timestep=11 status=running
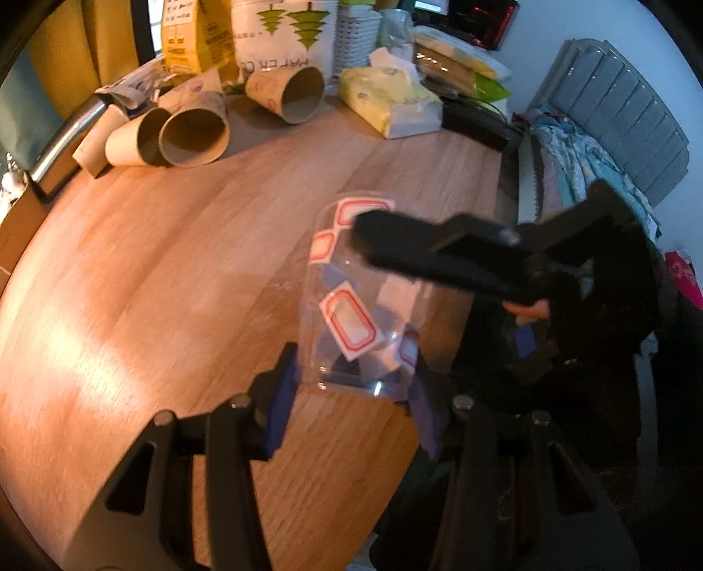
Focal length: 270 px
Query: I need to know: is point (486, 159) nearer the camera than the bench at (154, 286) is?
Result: No.
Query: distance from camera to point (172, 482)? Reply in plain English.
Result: Roughly 46 mm from the viewpoint.
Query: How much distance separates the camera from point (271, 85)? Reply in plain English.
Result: About 231 mm from the camera.
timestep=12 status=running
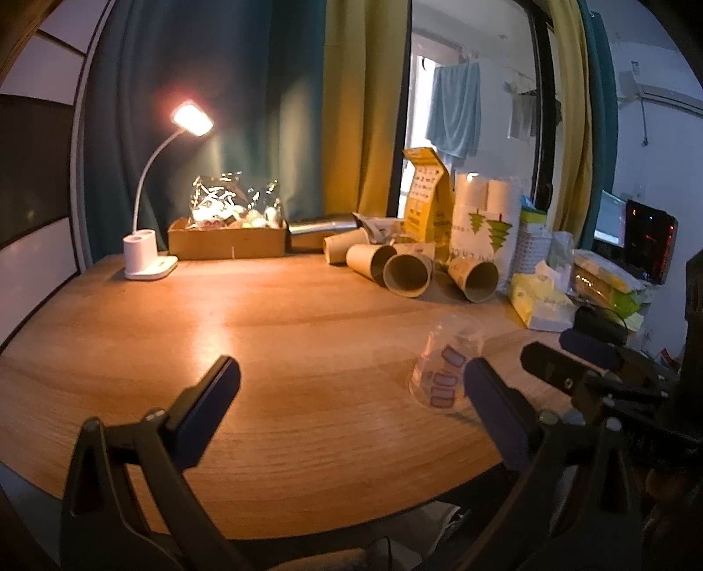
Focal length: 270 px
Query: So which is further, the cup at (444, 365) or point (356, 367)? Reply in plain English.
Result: I'd go with point (356, 367).
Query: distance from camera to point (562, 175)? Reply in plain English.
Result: Its depth is about 844 mm.
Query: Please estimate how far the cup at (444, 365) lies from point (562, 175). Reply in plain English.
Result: My estimate is 1217 mm.
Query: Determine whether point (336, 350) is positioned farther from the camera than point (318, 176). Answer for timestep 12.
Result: No.
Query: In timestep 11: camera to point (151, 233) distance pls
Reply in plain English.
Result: It's roughly 195 mm from the lens.
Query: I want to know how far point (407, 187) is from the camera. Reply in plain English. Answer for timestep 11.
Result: Its depth is about 255 mm.
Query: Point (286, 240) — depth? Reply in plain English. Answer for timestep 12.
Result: 565 mm.
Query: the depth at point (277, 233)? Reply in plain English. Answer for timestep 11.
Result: Close to 212 mm.
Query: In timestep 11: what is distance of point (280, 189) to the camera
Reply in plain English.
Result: 232 mm or so.
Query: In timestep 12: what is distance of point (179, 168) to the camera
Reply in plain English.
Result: Around 478 mm.
